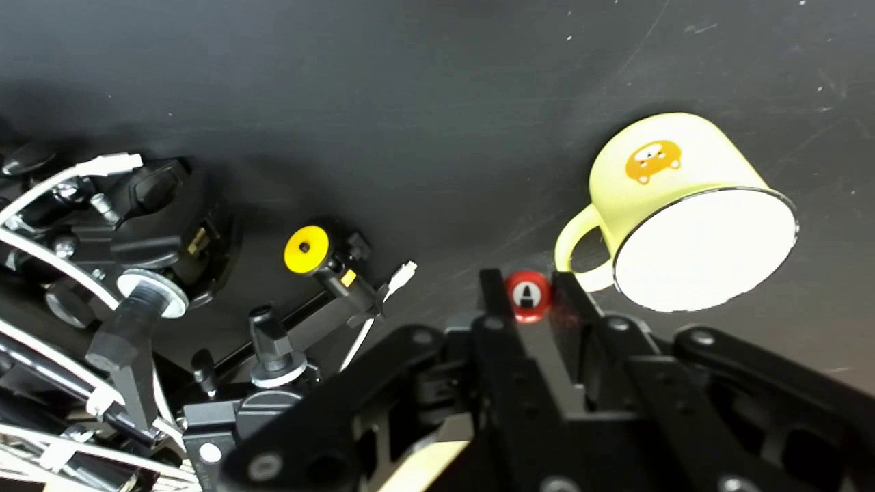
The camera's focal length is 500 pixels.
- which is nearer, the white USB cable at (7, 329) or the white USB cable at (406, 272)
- the white USB cable at (7, 329)
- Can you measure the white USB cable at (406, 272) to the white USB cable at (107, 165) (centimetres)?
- about 20.9 centimeters
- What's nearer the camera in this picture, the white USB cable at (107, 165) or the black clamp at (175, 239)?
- the black clamp
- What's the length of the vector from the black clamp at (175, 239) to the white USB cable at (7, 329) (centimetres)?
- about 11.4 centimeters
